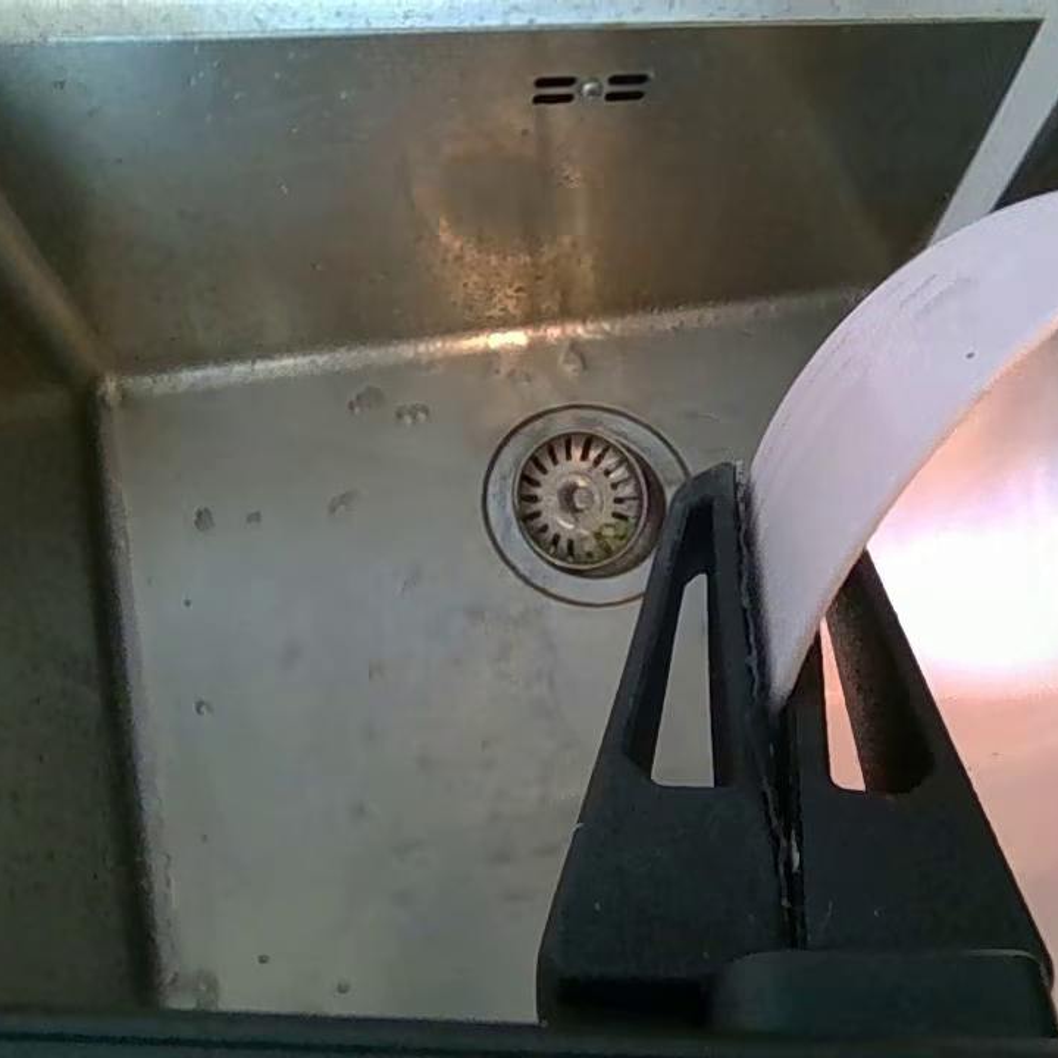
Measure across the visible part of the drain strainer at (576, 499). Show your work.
Actual size ≈ 11.2 cm
Endpoints: (542, 589), (611, 409)
Apparent size = √((611 − 542)² + (589 − 409)²) = 193 px
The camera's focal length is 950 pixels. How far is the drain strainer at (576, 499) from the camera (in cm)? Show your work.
Distance from the camera = focal length × actual size ÷ apparent size = 950 × 11.2 ÷ 193 = 55.1 cm
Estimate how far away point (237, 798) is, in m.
0.444
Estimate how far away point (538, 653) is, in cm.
49.9
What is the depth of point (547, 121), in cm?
39.4
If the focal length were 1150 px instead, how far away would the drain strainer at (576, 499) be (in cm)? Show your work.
Distance from the camera = focal length × actual size ÷ apparent size = 1150 × 11.2 ÷ 193 = 66.7 cm
